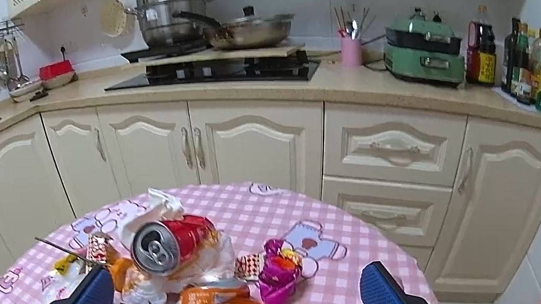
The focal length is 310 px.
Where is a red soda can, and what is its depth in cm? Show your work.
Pixel: (162, 246)
Edge pixels: (156, 221), (186, 259)
Size in pixels = √((186 − 156)² + (259 − 221)²) = 48 px
True size ≈ 4.7 cm
Distance = focal length × true size / size in pixels = 310 × 4.7 / 48 = 30.4 cm
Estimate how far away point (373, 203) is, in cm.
84.3
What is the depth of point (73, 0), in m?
1.43
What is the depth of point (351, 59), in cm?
102.3
